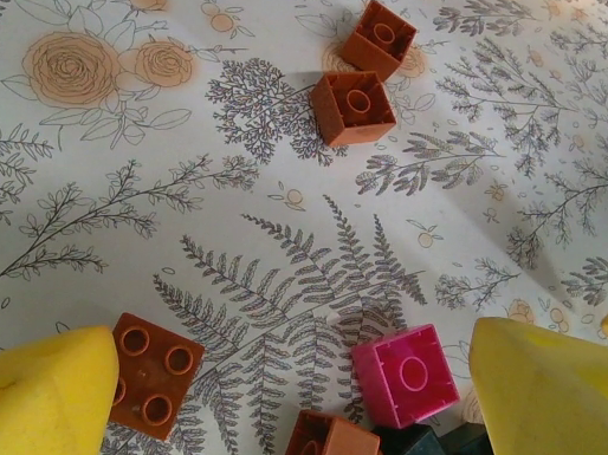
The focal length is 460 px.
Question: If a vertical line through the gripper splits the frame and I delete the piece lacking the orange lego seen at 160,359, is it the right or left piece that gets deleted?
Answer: right

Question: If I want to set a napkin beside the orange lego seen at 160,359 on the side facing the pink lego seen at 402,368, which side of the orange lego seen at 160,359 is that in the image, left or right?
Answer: right

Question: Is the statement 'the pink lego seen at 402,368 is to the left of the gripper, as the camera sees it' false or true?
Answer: false

